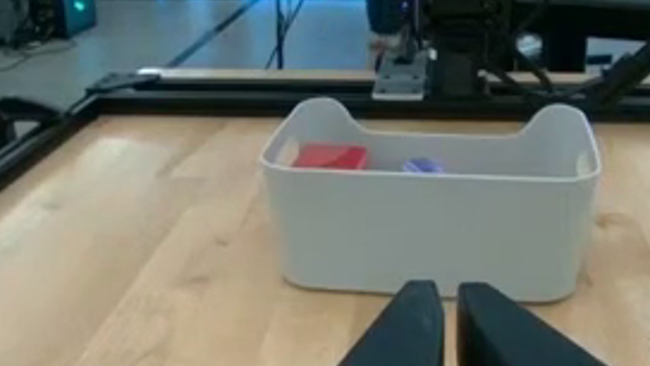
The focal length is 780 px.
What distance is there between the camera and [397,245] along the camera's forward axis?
0.45 m

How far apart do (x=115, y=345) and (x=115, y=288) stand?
65 mm

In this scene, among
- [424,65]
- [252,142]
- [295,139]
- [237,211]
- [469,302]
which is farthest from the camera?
[424,65]

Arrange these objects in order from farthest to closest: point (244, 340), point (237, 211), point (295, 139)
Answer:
point (237, 211)
point (295, 139)
point (244, 340)

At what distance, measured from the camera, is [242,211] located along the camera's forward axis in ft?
1.95

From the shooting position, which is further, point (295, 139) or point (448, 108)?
point (448, 108)

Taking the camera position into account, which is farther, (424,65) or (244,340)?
(424,65)

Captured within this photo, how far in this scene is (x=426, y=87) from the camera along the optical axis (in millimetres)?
783

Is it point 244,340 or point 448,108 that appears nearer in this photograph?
point 244,340

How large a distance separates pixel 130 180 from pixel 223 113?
0.17 m

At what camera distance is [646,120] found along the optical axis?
0.75m

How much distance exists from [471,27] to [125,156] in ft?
1.14

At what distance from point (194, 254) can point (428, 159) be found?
6.95 inches

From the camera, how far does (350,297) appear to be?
0.48 m

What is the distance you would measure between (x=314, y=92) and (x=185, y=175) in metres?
0.21

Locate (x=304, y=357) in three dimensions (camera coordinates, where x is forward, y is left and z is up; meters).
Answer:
(0.422, 0.010, -0.094)

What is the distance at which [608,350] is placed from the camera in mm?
412

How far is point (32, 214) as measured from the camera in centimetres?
60.4

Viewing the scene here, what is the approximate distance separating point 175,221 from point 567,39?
724 mm

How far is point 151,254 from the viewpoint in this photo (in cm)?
53.8

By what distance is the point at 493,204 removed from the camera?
1.379ft

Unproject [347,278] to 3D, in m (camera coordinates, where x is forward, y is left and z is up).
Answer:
(0.469, -0.015, -0.058)

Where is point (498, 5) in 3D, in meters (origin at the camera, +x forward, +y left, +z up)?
(0.714, -0.163, 0.166)
